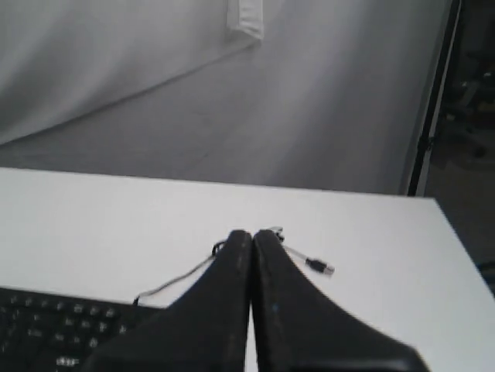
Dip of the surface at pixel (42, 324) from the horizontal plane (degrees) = 3
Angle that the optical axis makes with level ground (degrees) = 28
